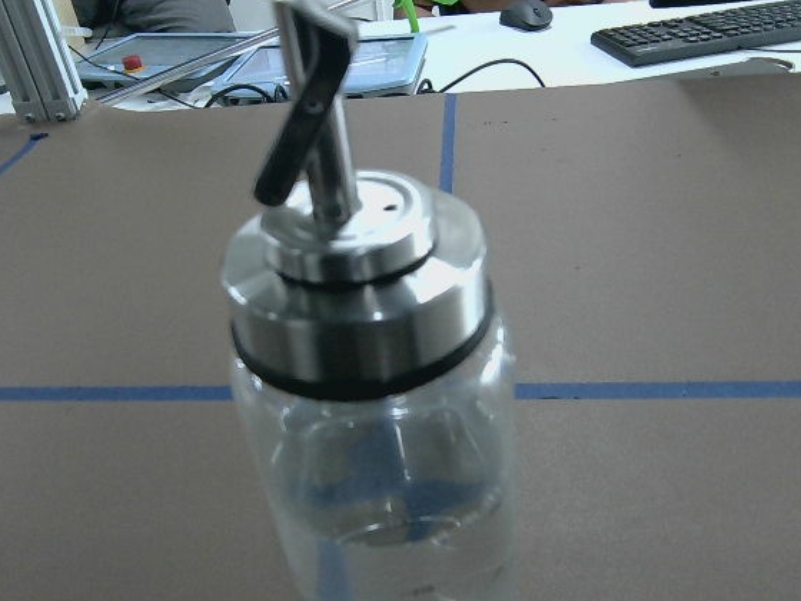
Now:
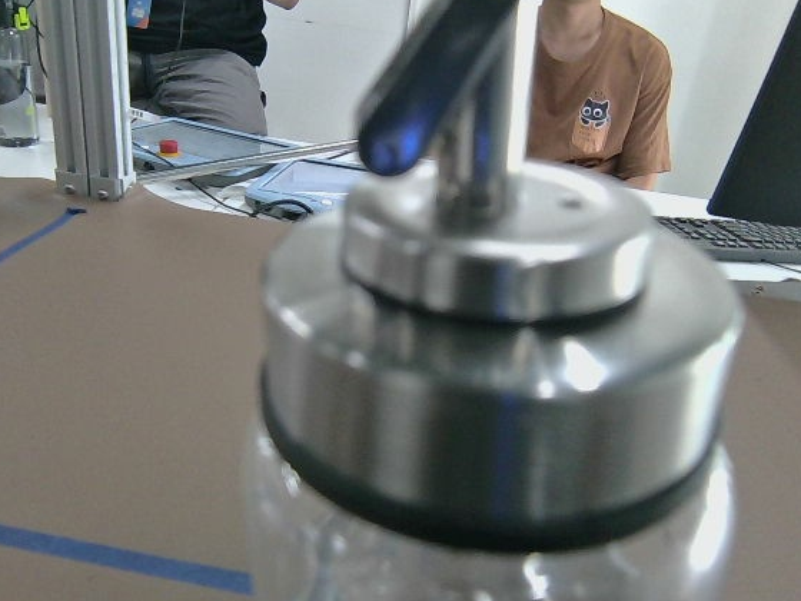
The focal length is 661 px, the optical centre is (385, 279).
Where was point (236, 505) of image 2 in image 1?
[188, 341]
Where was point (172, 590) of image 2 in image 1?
[136, 407]
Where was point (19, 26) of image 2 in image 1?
out of view
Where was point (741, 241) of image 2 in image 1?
[716, 32]
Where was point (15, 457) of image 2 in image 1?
[5, 338]
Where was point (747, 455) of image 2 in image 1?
[654, 222]
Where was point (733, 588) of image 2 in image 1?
[616, 328]
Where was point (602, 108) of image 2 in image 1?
out of view
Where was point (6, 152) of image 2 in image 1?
out of view
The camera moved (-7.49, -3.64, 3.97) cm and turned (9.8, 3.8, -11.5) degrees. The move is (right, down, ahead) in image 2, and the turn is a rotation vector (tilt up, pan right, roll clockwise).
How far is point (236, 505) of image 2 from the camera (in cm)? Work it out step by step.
Same point in image 1: (188, 341)
Lens distortion: small
With the camera's turn undone = (188, 341) rotated by (-9.8, -3.8, 11.5) degrees = (113, 412)
Shift in x = 113 − 236 = -123 px
Pixels from centre = 113 − 385 = -272 px
Depth = (focal length × move right − pixels from centre × move ahead) ÷ shift = (661 × (-7.49) − (-272) × 3.97) ÷ (-123) = (-4950.89 − (-1079.84)) ÷ (-123) = -3871.05 ÷ (-123) = 31.5 cm
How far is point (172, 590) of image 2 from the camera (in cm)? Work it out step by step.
Same point in image 1: (136, 407)
Lens distortion: small
With the camera's turn undone = (136, 407) rotated by (-9.8, -3.8, 11.5) degrees = (38, 472)
Shift in x = 38 − 172 = -134 px
Pixels from centre = 38 − 385 = -347 px
Depth = (focal length × move right − pixels from centre × move ahead) ÷ shift = (661 × (-7.49) − (-347) × 3.97) ÷ (-134) = (-4950.89 − (-1377.59)) ÷ (-134) = -3573.3 ÷ (-134) = 26.7 cm
